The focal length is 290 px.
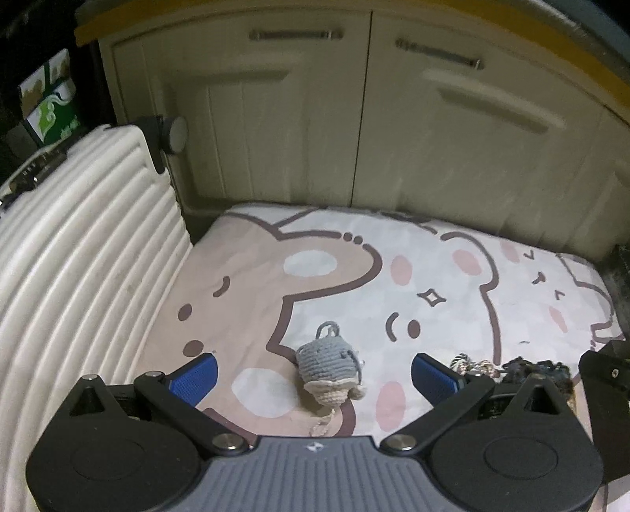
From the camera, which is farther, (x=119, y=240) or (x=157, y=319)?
(x=157, y=319)

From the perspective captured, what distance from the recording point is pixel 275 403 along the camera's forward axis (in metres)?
0.253

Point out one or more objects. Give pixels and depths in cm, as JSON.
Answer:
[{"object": "cartoon-bear printed mat", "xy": [335, 275], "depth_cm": 35.1}, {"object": "grey-and-cream crocheted toy", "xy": [331, 366], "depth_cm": 23.2}]

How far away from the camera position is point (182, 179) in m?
0.423

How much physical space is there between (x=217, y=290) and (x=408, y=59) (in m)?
0.357

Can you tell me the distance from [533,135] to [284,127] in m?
0.345

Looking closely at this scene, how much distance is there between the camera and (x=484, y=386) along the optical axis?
0.082 m

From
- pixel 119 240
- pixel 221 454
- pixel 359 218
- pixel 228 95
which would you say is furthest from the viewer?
pixel 359 218

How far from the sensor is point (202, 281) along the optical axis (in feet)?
1.142

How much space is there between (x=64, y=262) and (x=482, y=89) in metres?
0.468

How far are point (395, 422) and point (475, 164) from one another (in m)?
0.344

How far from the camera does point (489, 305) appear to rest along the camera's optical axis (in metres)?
0.329

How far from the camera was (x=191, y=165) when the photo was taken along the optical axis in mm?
400

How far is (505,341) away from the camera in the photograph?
0.295 m

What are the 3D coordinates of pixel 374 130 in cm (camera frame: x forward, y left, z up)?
(33.3, -7.7, 20.2)

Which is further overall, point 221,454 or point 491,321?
point 491,321

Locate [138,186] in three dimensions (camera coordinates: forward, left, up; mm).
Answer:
(251, 181, 104)

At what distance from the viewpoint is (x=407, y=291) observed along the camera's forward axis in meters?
0.339
